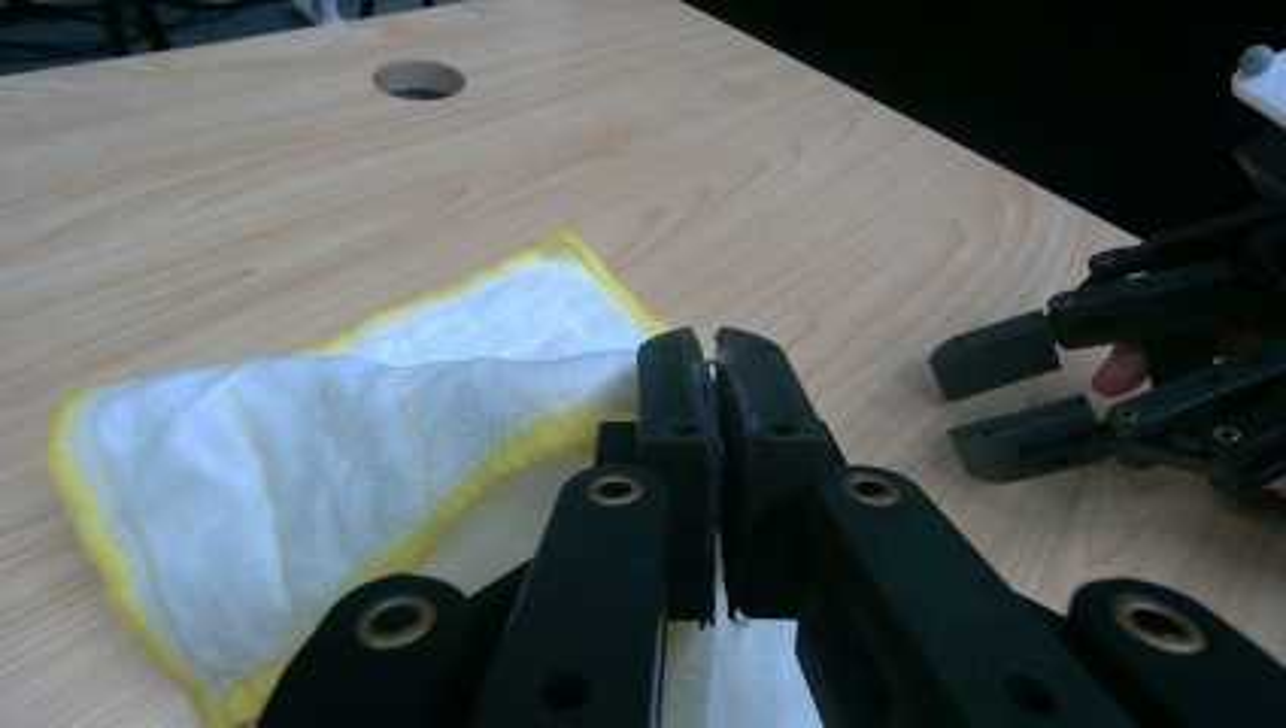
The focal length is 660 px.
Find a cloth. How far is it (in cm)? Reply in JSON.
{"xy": [265, 480], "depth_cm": 17.7}
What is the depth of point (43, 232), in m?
0.247
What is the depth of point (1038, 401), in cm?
26.8
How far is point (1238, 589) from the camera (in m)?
0.220
